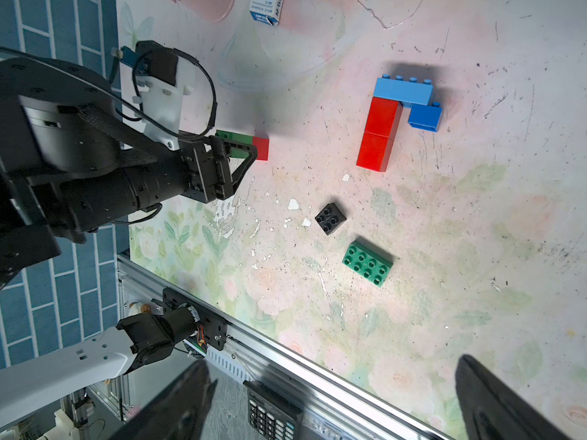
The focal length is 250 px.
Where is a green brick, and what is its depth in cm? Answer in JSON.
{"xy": [361, 259], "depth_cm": 35.2}
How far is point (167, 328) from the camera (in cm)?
50.1
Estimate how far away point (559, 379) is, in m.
0.29
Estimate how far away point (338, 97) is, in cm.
35.3
